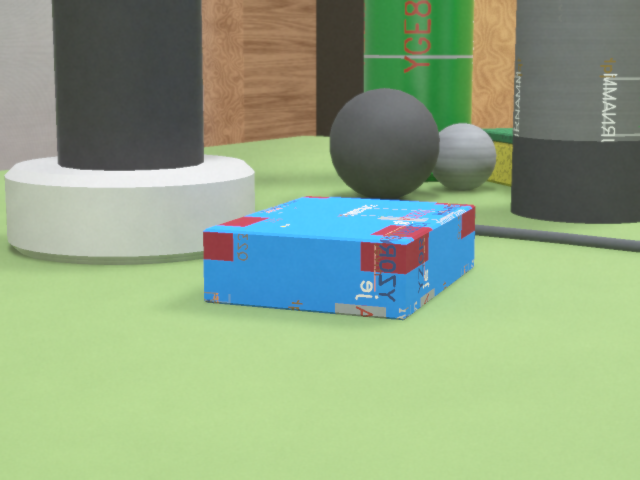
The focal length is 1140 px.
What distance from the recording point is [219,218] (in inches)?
18.06

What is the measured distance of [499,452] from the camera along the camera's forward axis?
9.47 inches

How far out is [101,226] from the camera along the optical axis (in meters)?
0.440

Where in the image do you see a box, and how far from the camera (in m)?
(340,256), 0.360 m

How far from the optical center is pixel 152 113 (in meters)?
0.458

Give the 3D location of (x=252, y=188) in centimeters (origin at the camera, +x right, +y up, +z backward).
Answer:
(-2.9, 2.2, -48.3)

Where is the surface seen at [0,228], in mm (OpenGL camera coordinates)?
(-150, 5, -535)

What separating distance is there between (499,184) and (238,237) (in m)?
0.366

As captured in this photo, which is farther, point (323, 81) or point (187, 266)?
point (323, 81)

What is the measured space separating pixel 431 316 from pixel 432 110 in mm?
362

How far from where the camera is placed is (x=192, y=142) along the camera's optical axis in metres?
0.474

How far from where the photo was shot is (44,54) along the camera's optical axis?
1029 mm

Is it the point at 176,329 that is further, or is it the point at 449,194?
the point at 449,194

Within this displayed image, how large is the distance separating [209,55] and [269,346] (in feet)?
9.247

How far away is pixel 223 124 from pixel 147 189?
8.758 feet

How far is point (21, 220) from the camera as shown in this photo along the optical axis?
0.457m

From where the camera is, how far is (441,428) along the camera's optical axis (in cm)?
25.6
